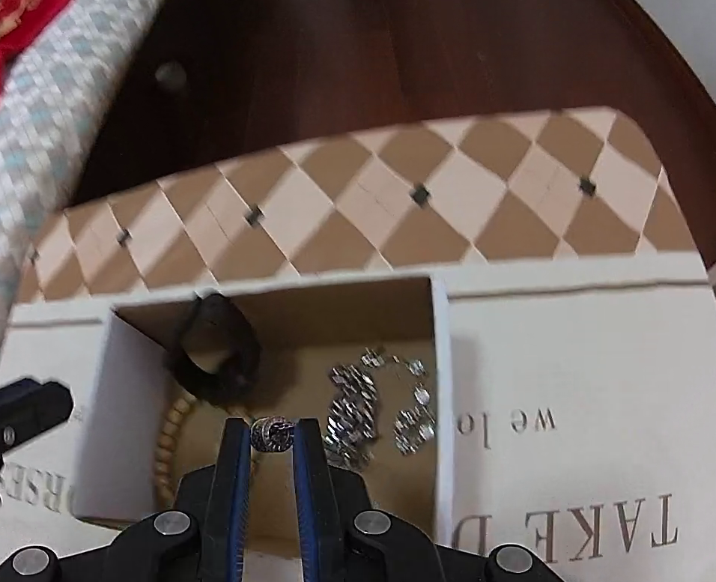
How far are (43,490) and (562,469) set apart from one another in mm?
349

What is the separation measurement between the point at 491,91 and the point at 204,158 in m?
0.695

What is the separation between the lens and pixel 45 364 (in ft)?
1.025

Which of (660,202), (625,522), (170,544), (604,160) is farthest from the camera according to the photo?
(604,160)

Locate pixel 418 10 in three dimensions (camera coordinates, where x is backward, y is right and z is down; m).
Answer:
(-1.162, 0.210, -0.809)

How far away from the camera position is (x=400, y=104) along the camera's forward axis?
98.9 centimetres

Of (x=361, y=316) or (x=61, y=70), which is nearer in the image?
(x=361, y=316)

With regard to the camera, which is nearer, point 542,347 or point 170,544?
point 170,544

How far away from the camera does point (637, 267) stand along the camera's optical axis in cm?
25.9

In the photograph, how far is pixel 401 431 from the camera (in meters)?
0.243

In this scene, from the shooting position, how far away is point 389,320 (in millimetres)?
245

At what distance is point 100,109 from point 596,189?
65.2 cm

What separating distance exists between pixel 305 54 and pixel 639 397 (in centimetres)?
120.1

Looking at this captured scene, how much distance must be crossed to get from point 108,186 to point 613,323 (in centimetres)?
119.6

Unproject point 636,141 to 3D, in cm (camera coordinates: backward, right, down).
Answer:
(-30.1, 22.3, -11.6)

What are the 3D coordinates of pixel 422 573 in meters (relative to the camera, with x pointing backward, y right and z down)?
(-0.062, 0.012, 0.044)

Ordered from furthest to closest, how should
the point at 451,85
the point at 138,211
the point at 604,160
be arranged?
the point at 451,85
the point at 138,211
the point at 604,160

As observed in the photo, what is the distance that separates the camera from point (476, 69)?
39.54 inches

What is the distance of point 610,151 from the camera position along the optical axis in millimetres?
301

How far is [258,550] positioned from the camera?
226 mm

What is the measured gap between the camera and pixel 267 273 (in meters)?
0.307

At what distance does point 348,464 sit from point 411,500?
4.1cm

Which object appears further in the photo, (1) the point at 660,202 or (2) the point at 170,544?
(1) the point at 660,202
